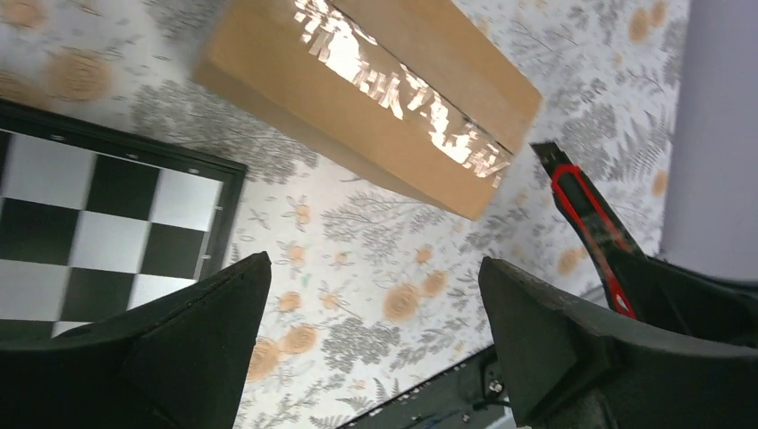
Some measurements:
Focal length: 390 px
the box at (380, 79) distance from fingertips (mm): 93
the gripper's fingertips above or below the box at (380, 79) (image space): below
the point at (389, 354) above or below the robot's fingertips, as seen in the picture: below
